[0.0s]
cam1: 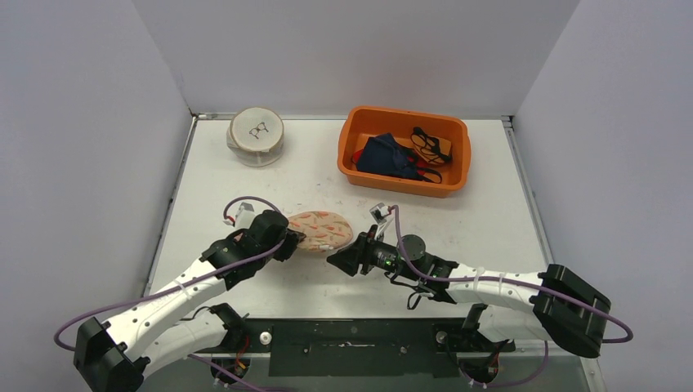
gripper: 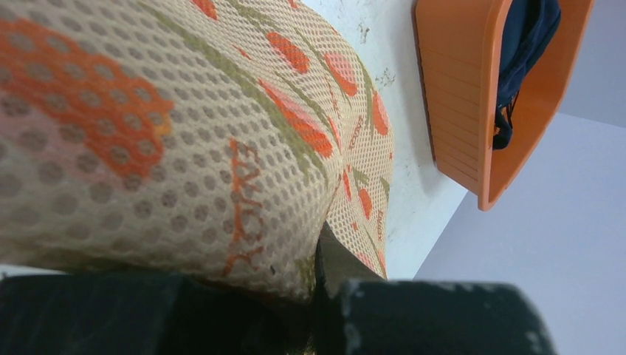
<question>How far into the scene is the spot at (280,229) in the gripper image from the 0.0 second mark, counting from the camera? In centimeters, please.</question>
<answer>Depth: 7.3 centimetres.</answer>
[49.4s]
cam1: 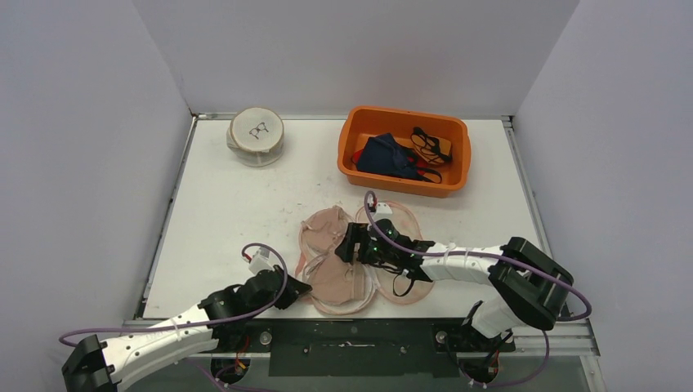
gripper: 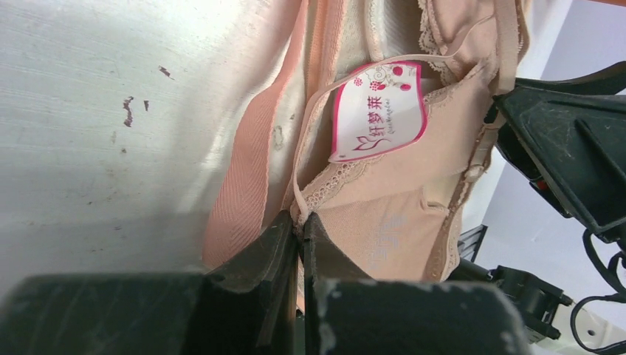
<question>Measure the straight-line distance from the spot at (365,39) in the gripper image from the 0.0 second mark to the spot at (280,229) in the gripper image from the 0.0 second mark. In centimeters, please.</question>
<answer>Roughly 29.5 centimetres in a straight line.</answer>
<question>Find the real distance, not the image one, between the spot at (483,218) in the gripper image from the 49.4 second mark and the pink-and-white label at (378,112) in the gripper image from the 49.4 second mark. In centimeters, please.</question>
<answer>About 70.1 centimetres apart.</answer>
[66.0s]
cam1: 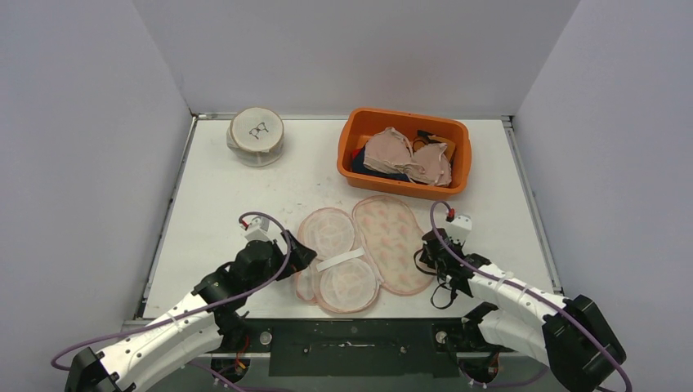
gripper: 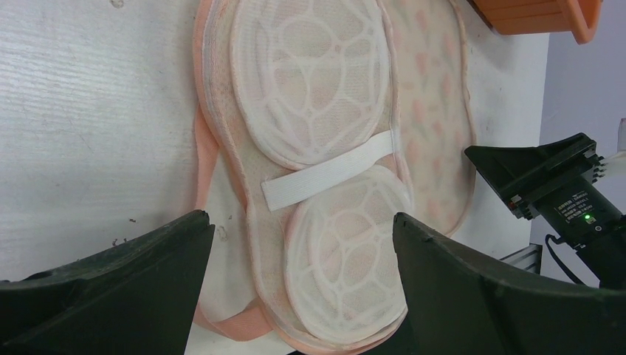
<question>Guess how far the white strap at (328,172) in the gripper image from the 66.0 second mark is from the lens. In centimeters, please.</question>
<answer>24.4 centimetres, roughly.</answer>
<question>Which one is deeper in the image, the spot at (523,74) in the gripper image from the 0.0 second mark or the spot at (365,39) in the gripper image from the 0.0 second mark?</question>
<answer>Farther: the spot at (523,74) in the gripper image from the 0.0 second mark</answer>
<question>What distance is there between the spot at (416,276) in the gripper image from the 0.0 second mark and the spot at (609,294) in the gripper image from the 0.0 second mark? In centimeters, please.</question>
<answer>About 36.4 centimetres apart.</answer>
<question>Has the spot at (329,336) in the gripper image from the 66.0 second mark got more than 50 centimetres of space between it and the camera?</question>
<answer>Nope.</answer>
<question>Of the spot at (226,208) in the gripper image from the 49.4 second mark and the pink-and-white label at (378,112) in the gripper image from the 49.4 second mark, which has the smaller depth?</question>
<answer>The spot at (226,208) in the gripper image from the 49.4 second mark is in front.</answer>
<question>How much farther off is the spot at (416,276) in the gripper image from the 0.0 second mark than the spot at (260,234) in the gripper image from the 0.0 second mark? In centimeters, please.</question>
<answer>72.7 centimetres, approximately.</answer>
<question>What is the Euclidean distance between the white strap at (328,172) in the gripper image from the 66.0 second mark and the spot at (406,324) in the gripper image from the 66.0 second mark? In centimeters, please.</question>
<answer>My estimate is 23.6 centimetres.</answer>
